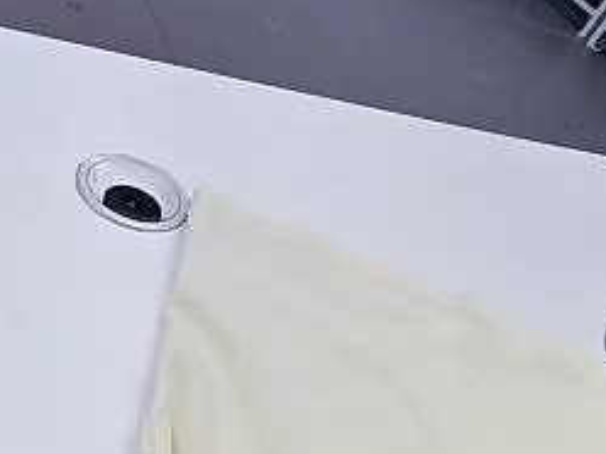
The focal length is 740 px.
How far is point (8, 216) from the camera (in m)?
0.346
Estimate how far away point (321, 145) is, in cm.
51.4
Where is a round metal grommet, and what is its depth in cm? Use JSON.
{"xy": [128, 191], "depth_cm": 39.4}
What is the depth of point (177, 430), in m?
0.298
